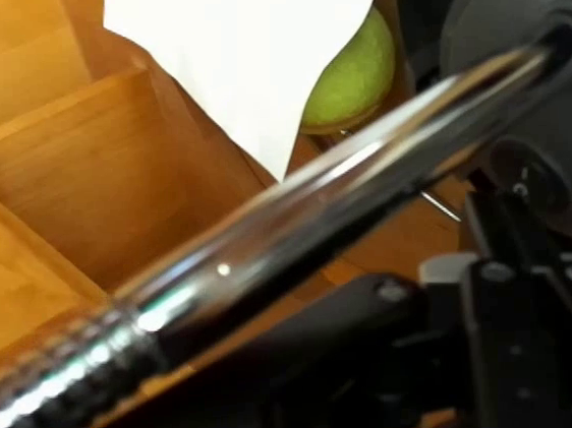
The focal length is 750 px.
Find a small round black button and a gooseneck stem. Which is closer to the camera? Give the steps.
Small round black button: pixel (537, 177), depth ≈ 17.4 cm
Gooseneck stem: pixel (331, 204), depth ≈ 11.1 cm
Compare the depths: 11.1 < 17.4
Closer to the camera: gooseneck stem
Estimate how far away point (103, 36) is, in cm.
52.3
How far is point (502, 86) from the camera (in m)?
0.13
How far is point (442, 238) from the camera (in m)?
0.38
